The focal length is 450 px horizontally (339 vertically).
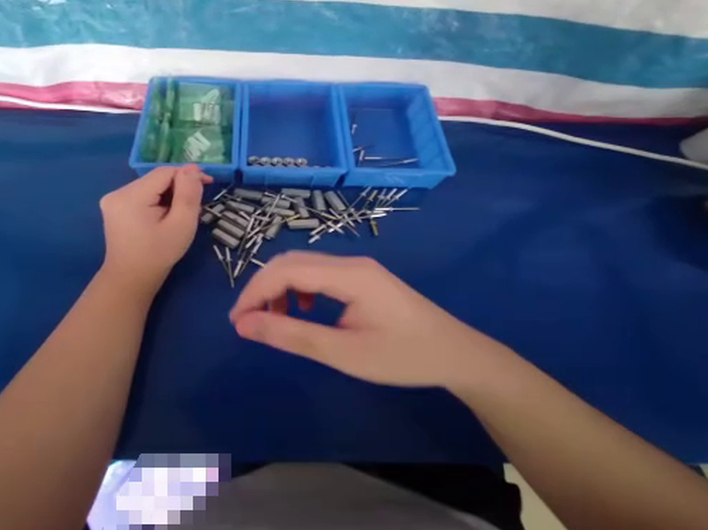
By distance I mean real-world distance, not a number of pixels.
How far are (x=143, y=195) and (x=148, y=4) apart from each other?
0.224 meters

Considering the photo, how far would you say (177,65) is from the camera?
0.377m

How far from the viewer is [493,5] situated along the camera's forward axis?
1.153ft

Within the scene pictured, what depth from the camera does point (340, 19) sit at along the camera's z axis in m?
0.350

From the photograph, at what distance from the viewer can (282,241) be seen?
0.411 metres

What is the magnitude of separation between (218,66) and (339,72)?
13.1 centimetres

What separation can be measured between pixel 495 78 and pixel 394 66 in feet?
0.351

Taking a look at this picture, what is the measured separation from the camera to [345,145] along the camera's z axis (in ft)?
1.318

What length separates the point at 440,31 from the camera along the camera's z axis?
1.235 feet

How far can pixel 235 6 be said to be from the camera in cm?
31.2

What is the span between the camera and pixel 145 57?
1.174ft

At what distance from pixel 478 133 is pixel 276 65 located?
0.268 meters

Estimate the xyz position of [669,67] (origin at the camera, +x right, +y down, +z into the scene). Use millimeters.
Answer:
(289, -241, 436)

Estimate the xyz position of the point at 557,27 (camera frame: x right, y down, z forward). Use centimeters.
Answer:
(18.4, -27.6, 38.7)

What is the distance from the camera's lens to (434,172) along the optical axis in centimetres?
42.5

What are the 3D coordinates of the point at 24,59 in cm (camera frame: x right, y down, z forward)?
(-30.9, -24.8, 32.4)
